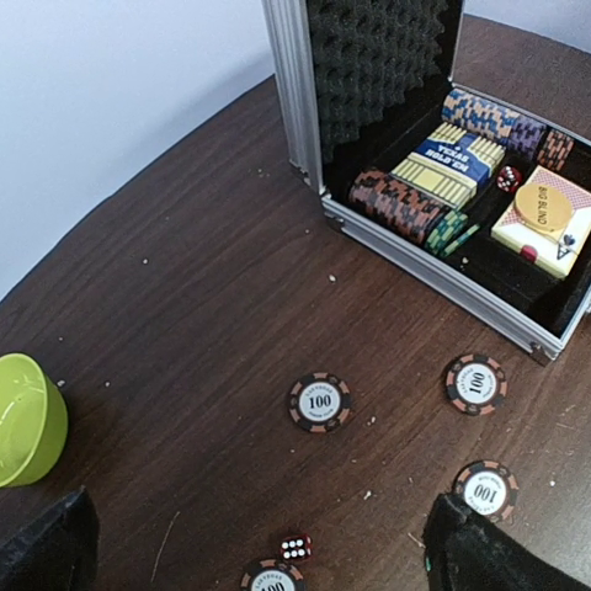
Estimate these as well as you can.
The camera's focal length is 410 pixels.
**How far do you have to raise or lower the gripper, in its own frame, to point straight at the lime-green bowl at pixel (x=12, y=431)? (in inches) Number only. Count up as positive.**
-5.6

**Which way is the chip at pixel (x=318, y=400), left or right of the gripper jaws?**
right

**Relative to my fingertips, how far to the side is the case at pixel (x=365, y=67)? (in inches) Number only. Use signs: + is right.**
3.0

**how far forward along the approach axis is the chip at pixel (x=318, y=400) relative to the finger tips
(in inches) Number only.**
6.0

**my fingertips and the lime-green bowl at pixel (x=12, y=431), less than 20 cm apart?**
Nope.

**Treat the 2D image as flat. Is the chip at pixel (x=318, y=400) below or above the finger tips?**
Above.

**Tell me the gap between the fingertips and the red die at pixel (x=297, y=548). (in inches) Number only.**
5.8

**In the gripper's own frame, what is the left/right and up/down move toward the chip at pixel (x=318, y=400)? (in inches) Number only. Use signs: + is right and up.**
[1.5, -3.0]

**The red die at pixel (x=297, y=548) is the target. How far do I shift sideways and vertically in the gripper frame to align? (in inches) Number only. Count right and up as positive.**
[0.8, -5.0]

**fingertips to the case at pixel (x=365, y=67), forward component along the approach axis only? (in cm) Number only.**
24.8

